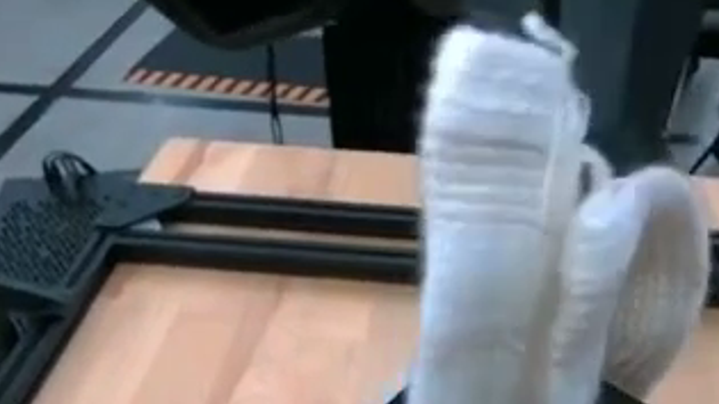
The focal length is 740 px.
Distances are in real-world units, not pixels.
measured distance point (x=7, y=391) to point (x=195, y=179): 25.8 centimetres
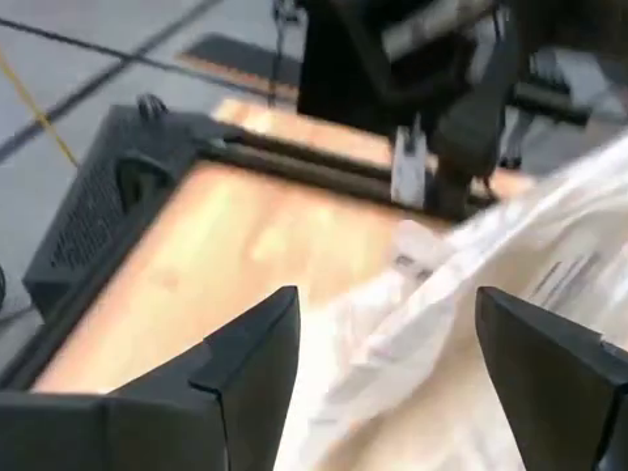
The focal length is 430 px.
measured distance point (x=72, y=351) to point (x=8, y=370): 4.7 centimetres
